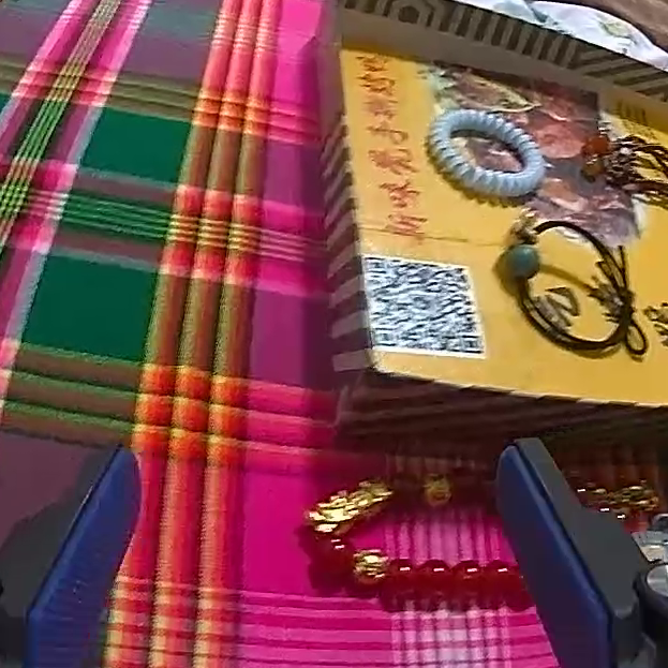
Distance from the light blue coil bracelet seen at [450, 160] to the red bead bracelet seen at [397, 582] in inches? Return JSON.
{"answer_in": 6.6}
